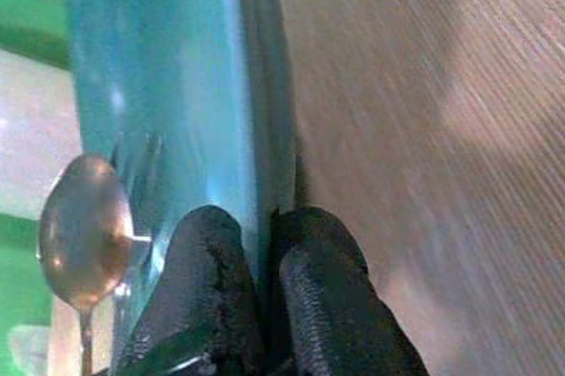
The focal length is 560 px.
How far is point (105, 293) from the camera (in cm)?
22.3
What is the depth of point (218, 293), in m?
0.069
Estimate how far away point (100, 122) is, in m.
0.248
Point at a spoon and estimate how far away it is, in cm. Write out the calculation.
Location: (84, 228)
Endpoints: (37, 250), (118, 283)
Apparent size = sqrt((118 - 37)**2 + (283 - 250)**2) = 87 px
Actual size ~ 3.5 cm
Distance from the camera = focal length * actual size / apparent size = 560 * 3.5 / 87 = 22.5 cm
